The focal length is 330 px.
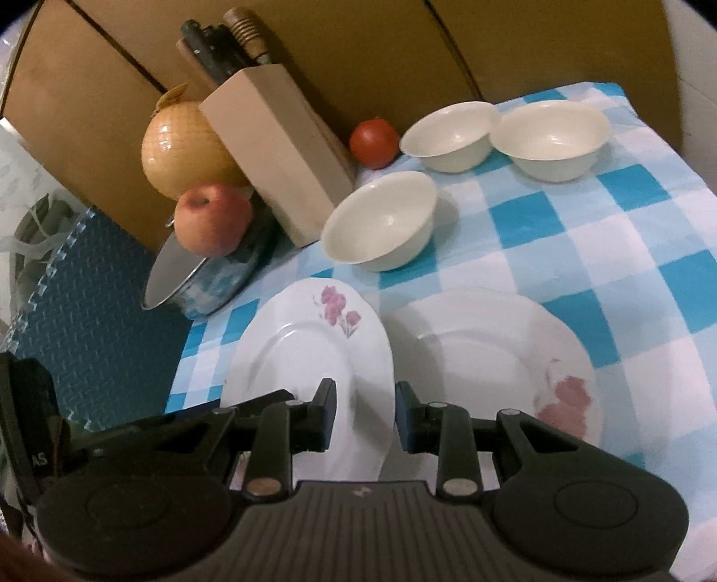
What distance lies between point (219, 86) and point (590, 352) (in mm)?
427

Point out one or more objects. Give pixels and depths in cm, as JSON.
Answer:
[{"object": "blue-checked cloth", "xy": [628, 251], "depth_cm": 18.1}, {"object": "netted yellow melon", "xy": [184, 148], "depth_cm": 31.6}, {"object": "tomato", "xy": [374, 142], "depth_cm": 38.2}, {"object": "knife block", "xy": [278, 152], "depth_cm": 31.9}]

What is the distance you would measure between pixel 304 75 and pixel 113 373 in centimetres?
71.2

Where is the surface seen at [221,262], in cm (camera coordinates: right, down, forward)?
(-16.6, -5.7, 36.8)

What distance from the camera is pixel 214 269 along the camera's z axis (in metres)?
0.367

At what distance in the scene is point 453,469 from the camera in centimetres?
6.3

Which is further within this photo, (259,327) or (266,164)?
(266,164)

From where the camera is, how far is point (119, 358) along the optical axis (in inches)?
24.55

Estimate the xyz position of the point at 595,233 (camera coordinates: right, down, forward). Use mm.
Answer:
(176, -58, 203)

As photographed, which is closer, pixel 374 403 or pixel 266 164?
pixel 374 403

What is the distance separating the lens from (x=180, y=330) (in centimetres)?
81.3

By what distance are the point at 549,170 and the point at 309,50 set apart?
333 mm

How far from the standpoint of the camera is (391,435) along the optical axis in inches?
5.28

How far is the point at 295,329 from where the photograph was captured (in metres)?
0.206

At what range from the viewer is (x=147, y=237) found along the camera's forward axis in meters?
0.650

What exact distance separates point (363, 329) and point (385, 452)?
63 millimetres

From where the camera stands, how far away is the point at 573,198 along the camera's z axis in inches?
9.05
